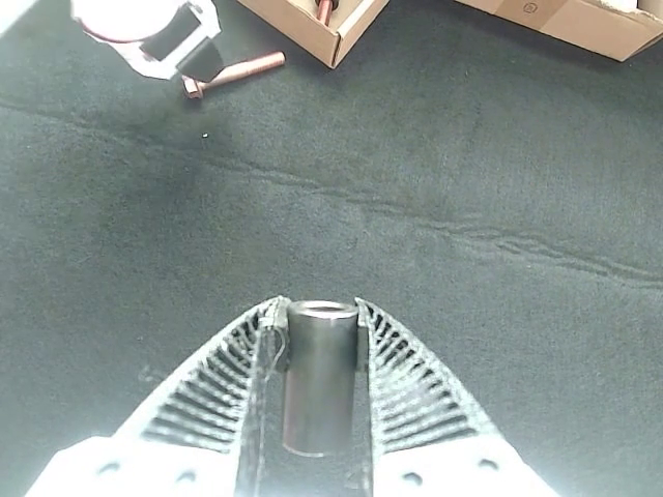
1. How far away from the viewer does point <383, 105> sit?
About 37.2 centimetres.
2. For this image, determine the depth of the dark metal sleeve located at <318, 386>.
About 13.1 centimetres from the camera.
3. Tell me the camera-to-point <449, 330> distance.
Somewhere near 33.6 centimetres.
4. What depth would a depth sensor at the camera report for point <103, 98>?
It's about 34.0 centimetres away.
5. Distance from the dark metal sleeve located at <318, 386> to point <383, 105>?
They're about 28.7 centimetres apart.
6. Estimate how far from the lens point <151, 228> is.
Roughly 32.2 centimetres.
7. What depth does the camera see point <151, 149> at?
It's 33.6 centimetres away.
